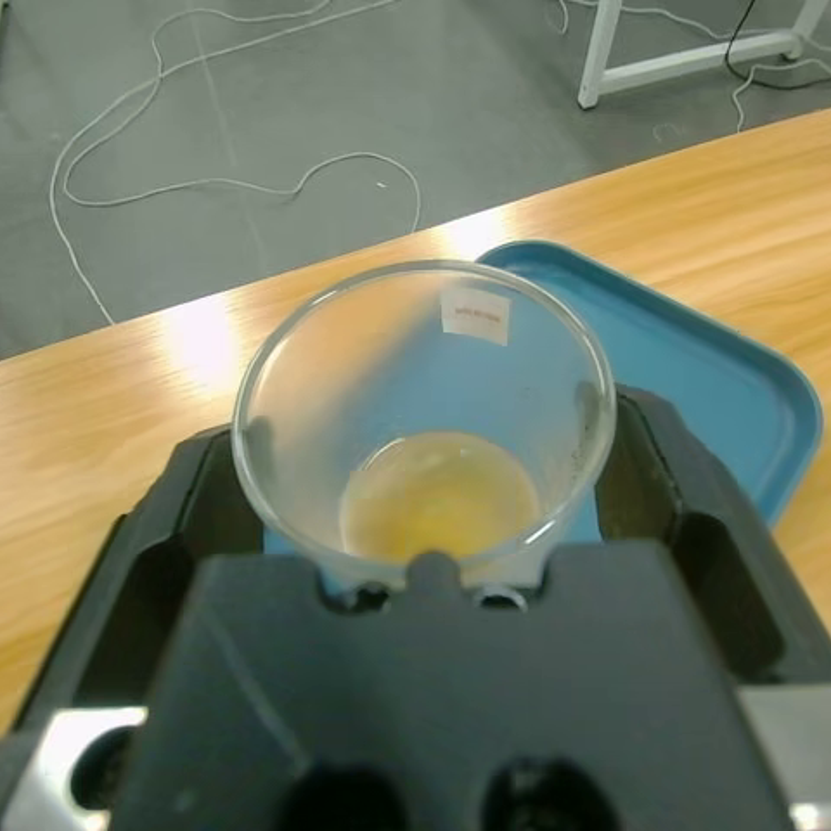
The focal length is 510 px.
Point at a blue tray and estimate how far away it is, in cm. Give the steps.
Location: (741, 397)
Edge pixels: (564, 248), (807, 466)
Apparent size = √((807 − 564)² + (466 − 248)²) = 326 px
Real size ≈ 14.5 cm
Depth = focal length × real size / apparent size = 510 × 14.5 / 326 = 22.7 cm
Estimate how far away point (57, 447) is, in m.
0.24
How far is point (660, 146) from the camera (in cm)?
133.1
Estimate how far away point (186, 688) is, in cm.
4.7
